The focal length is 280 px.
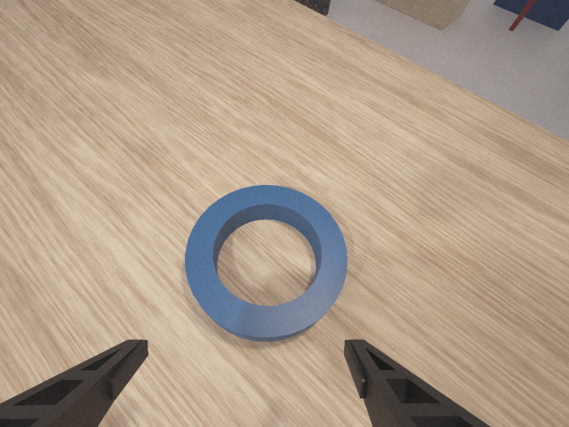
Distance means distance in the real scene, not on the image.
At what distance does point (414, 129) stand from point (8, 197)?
38.5cm

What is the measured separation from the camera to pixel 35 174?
23.9 cm

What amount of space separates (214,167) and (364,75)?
23.3 centimetres

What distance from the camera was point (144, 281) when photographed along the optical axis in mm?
201

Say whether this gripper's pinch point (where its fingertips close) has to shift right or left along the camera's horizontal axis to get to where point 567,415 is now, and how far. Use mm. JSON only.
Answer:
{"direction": "right", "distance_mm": 195}

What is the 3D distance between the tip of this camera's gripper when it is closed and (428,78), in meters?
0.397

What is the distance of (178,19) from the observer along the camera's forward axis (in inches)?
15.12

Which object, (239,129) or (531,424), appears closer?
(531,424)

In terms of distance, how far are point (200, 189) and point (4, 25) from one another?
1.177 ft

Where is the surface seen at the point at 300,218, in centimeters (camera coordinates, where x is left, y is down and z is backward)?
(-1.3, 0.4, -21.5)

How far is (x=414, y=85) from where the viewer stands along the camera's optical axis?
1.148 feet

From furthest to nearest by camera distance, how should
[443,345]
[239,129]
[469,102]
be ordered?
[469,102] → [239,129] → [443,345]

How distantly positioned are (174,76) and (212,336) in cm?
28.5

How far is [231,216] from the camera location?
20.6 centimetres

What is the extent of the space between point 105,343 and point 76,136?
0.196 meters

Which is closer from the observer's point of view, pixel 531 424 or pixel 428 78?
pixel 531 424

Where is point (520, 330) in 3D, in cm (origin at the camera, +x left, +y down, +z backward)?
(-17.4, 8.6, -20.5)

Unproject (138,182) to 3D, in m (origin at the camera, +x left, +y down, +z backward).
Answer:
(0.128, -0.027, -0.243)

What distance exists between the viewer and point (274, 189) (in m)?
0.222

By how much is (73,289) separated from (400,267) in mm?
242

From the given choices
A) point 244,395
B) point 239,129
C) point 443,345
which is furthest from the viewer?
point 239,129

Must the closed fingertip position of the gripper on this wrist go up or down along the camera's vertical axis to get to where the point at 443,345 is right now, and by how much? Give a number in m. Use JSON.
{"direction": "down", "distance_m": 0.047}

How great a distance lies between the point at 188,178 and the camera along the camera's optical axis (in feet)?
0.820

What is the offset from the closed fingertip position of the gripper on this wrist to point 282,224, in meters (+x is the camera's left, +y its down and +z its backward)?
(-0.011, -0.036, -0.140)

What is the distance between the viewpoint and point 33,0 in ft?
1.241

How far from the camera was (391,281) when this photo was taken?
216mm

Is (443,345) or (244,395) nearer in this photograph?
(244,395)
